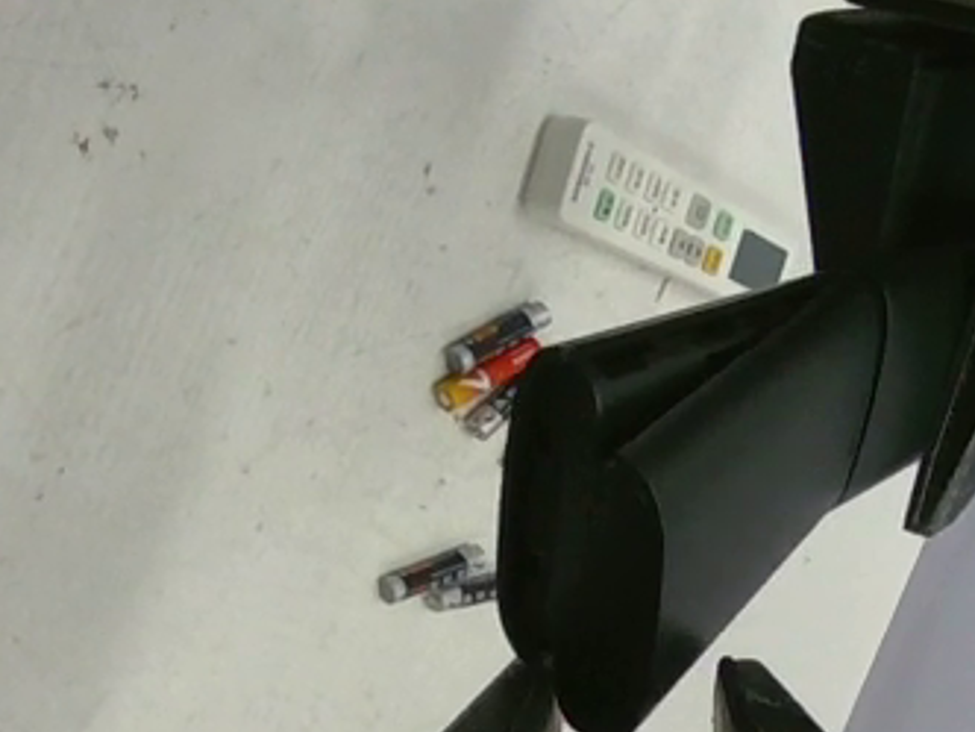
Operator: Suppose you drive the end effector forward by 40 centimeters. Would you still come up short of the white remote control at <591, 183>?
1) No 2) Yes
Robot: 1
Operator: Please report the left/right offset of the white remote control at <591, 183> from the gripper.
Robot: 1.8 centimeters left
